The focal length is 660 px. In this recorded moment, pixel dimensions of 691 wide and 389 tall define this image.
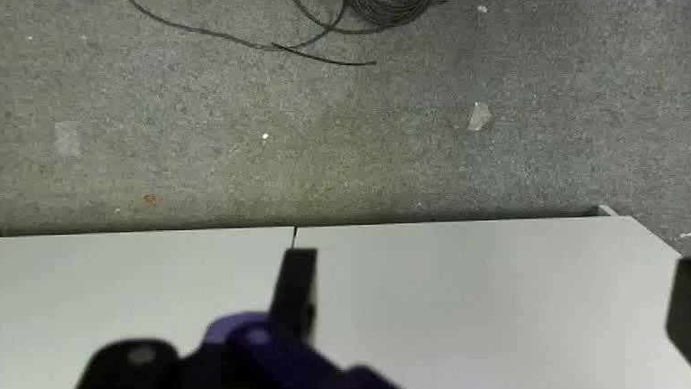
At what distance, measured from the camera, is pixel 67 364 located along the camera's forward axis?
2.606ft

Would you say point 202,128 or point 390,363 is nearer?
point 390,363

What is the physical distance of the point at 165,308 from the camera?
0.940m

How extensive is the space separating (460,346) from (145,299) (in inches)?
18.36

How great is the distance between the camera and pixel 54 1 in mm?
1305

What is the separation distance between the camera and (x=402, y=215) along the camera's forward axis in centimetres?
141.7

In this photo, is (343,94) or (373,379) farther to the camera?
(343,94)

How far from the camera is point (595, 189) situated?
1.414 meters

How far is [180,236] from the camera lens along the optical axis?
1253mm

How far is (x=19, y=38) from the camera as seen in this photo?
1323 millimetres

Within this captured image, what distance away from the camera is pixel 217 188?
1.402 metres

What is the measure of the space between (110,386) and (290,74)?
1.277 metres

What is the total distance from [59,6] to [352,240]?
0.731 m

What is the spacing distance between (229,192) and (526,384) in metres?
0.849

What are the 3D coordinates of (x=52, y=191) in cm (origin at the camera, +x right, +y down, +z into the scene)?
(-61.5, -0.5, 140.2)

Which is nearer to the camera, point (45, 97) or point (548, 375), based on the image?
point (548, 375)

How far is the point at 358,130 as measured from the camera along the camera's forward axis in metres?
1.373

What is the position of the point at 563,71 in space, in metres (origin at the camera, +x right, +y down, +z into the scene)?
(0.443, -0.249, 1.349)

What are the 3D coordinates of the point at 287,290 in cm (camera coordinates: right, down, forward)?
(-1.2, 2.0, 13.5)

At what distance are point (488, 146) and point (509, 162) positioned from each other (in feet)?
0.190

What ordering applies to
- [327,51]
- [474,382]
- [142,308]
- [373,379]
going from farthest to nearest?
[327,51] > [142,308] > [474,382] > [373,379]

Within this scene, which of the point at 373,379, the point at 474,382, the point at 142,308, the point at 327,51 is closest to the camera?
the point at 373,379

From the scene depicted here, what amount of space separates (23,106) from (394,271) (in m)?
0.849
